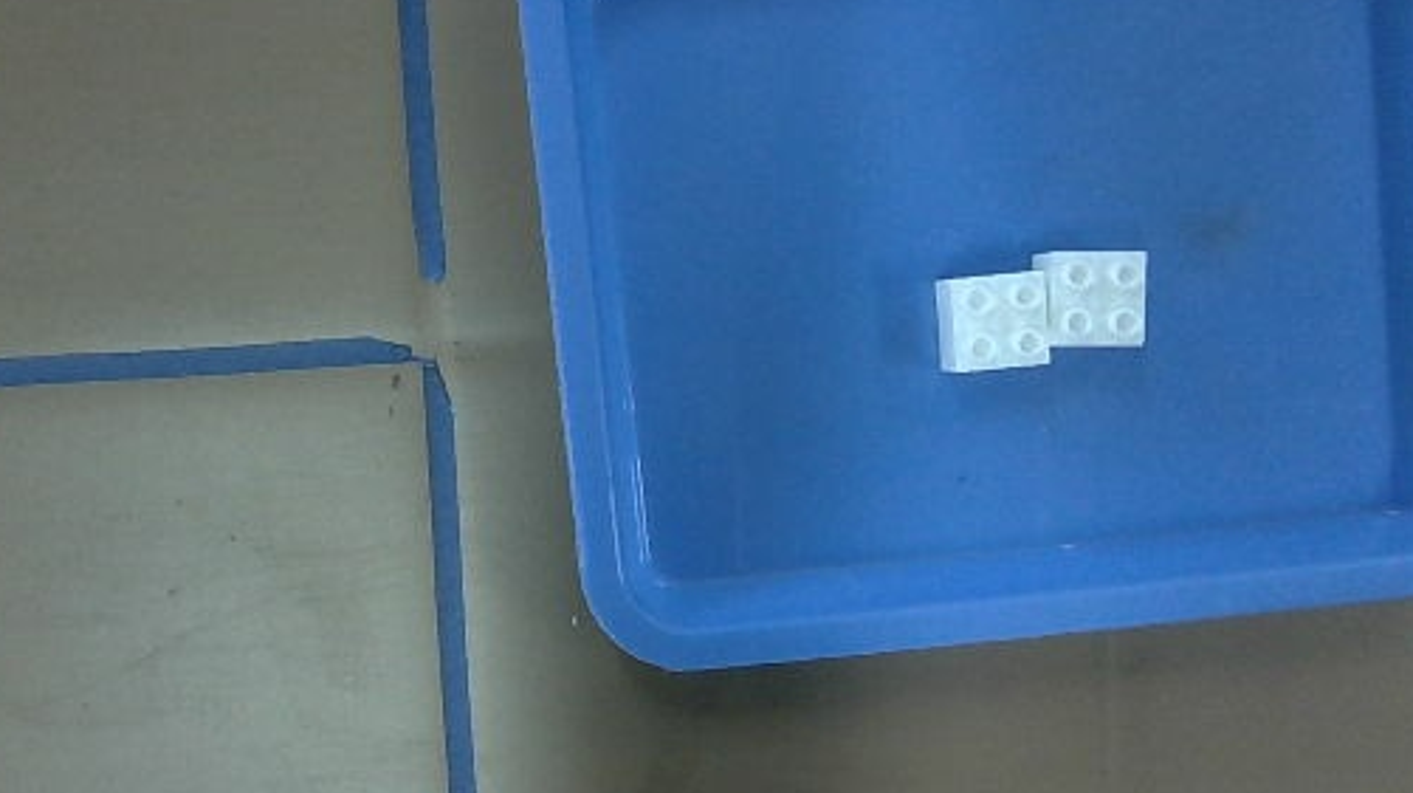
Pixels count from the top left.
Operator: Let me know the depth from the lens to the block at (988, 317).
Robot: Roughly 44.5 centimetres.
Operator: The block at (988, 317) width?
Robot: Roughly 3.5 centimetres.
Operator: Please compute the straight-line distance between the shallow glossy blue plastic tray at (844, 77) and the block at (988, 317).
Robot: Roughly 9.7 centimetres.
